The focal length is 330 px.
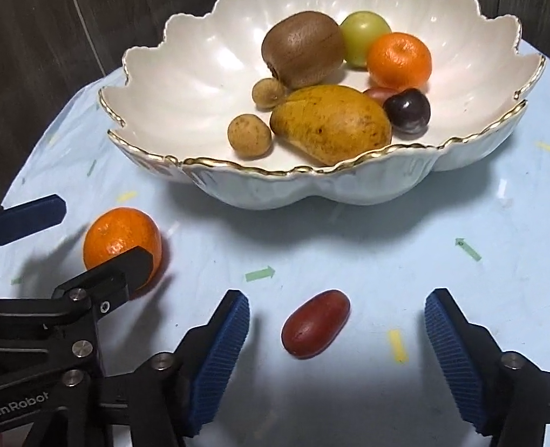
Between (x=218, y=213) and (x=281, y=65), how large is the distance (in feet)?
0.37

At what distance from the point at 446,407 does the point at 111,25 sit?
22.97 inches

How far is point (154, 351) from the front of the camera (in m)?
0.15

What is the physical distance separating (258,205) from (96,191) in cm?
15.5

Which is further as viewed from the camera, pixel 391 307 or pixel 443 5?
pixel 443 5

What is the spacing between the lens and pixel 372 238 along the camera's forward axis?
0.527ft

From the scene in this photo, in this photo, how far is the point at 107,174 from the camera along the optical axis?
9.42 inches

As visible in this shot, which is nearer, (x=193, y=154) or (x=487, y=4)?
(x=193, y=154)

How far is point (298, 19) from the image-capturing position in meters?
0.21

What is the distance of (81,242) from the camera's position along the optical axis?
202 millimetres

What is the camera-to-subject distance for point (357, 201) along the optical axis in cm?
14.0

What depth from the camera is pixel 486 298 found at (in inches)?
4.94

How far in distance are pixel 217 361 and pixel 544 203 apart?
0.18 m

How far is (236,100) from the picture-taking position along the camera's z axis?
0.25 metres

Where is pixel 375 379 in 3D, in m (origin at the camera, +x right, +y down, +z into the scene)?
(0.038, 0.064, 0.120)

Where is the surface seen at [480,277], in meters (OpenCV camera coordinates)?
(0.094, 0.027, 0.132)

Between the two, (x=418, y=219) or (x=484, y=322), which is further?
(x=418, y=219)
